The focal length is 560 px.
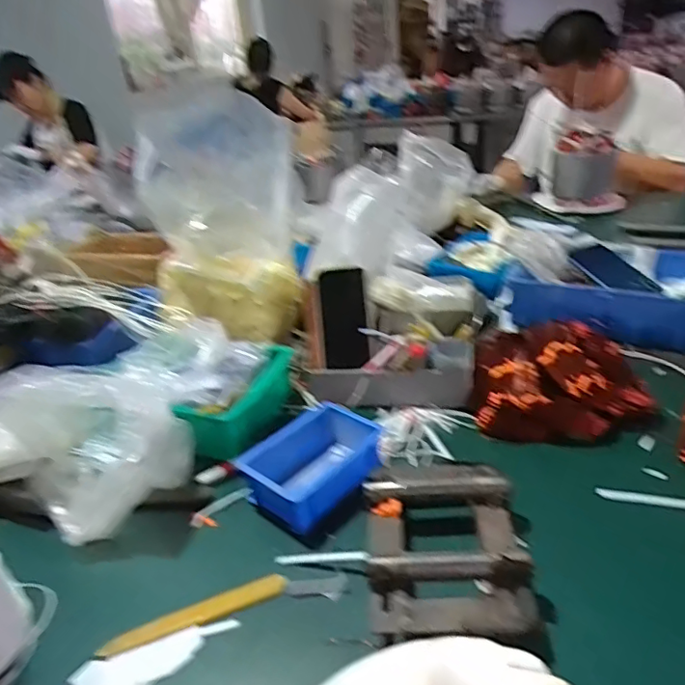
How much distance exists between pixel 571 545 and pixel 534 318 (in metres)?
0.446

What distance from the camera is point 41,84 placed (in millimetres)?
2223

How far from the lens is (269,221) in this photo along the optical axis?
808 millimetres

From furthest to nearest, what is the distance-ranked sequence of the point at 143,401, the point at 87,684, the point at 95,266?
the point at 95,266
the point at 143,401
the point at 87,684

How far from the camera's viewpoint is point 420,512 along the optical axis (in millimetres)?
572

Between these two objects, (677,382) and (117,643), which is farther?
(677,382)

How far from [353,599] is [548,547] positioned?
195mm

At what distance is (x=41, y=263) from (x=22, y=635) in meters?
0.794

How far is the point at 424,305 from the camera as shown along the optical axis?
0.771 metres

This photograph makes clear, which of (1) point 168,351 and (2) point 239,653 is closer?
(2) point 239,653

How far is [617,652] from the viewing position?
49.2cm

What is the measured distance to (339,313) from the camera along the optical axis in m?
0.777

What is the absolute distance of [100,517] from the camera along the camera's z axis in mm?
584

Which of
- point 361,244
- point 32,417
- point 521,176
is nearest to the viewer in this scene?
point 32,417

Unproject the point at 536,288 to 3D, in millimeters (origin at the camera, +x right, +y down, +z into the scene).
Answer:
(310, -85, 898)

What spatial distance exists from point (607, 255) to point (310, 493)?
2.261ft

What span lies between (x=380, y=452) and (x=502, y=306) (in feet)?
1.497

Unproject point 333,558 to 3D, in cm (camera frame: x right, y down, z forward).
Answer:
(-0.9, 20.5, 53.5)

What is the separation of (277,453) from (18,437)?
323 mm

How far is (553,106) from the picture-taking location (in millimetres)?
1739

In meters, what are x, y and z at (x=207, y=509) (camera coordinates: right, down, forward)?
(-0.148, 0.185, 0.621)

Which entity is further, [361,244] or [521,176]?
[521,176]

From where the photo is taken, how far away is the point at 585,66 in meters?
1.495
